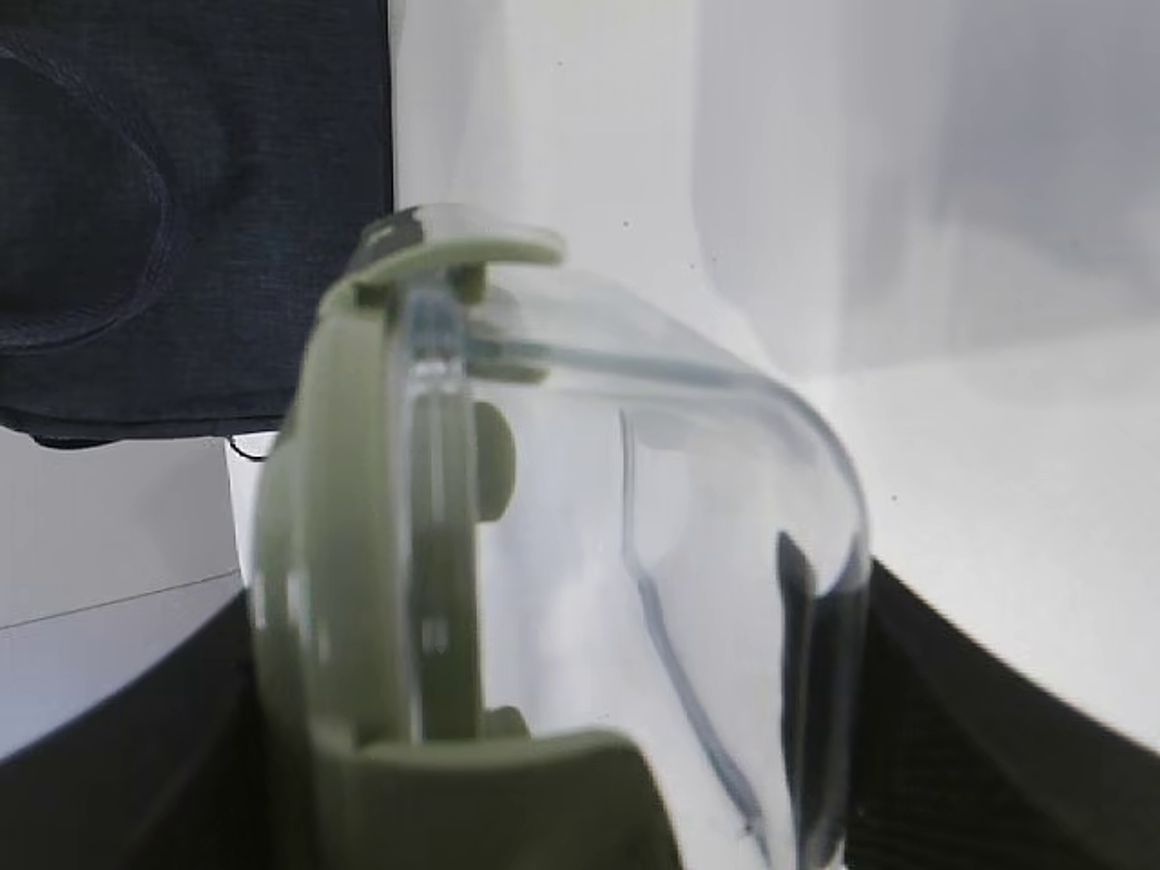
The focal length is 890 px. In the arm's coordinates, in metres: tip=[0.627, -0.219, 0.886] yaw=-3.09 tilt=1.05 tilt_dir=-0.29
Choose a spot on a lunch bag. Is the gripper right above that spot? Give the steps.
Lunch bag: at (183, 182)
Going straight down, the gripper lands at: (1049, 486)
Error right in the picture ~ -0.329 m
Error up in the picture ~ 0.084 m
Picture right, in the arm's axes = (cos(yaw), sin(yaw)) = (cos(-3.09), sin(-3.09)) = (-0.999, -0.052)
Picture up, in the arm's axes = (-sin(yaw), cos(yaw)) = (0.052, -0.999)
Move = error right * picture right + error up * picture up = -0.329 * (-0.999, -0.052) + 0.084 * (0.052, -0.999) = (0.333, -0.067) m
Goal = tip + move = (0.627, -0.219) + (0.333, -0.067) = (0.960, -0.286) m
Length of the move = sqrt(0.333**2 + (-0.067)**2) = 0.340 m
Lined up (within 0.02 m)? 0.340 >= 0.02, so no
